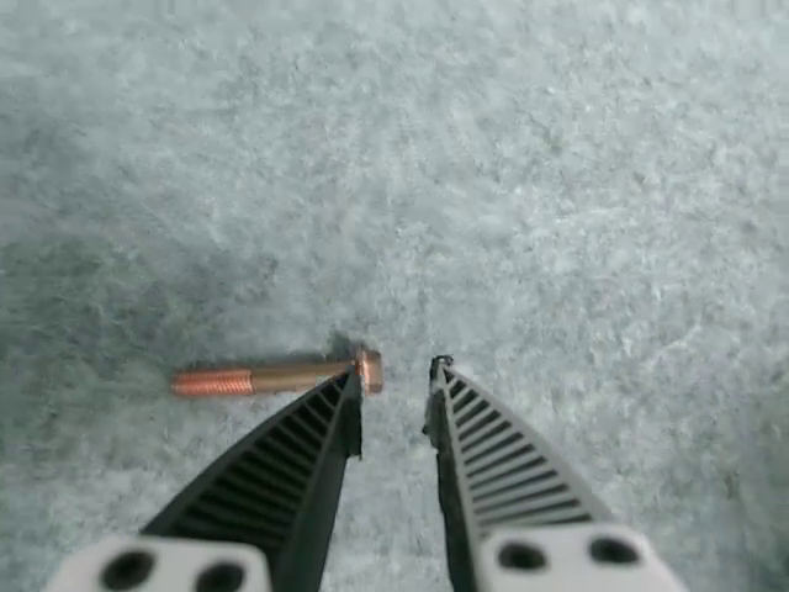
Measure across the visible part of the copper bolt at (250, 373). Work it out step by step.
Real size ≈ 7.4 cm
Edges: (176, 375), (381, 372)
Apparent size = √((381 - 176)² + (375 - 372)²) = 205 px
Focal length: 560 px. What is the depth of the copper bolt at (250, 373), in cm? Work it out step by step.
Distance = focal length × real size / apparent size = 560 × 7.4 / 205 = 20.2 cm
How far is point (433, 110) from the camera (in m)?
0.252
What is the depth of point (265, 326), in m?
0.213
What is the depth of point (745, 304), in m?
0.237
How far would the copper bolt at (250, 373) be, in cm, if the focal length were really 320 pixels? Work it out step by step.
Distance = focal length × real size / apparent size = 320 × 7.4 / 205 = 11.6 cm
